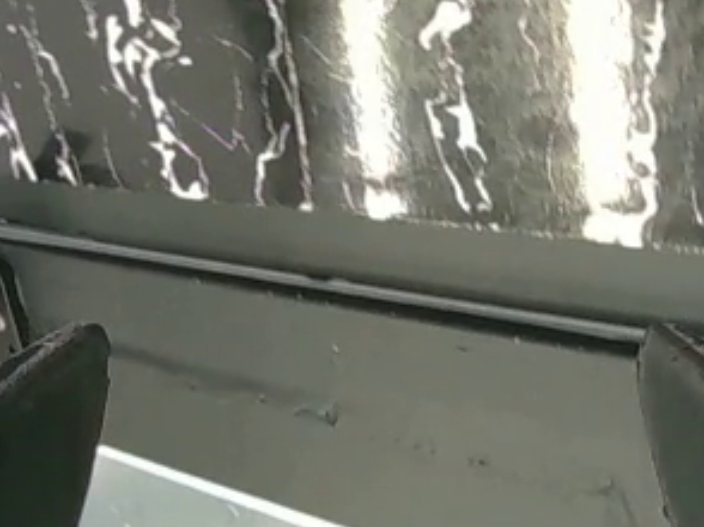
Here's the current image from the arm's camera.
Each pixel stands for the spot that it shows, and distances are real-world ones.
The direct distance between the spot at column 298, row 252 and the spot at column 592, row 463 works out to 15 cm.
A straight line from the spot at column 77, row 204 to the spot at column 221, row 418 would be 14 cm long.
The real-world distance between the spot at column 187, row 118 and the spot at column 451, row 233 is approximately 14 cm.
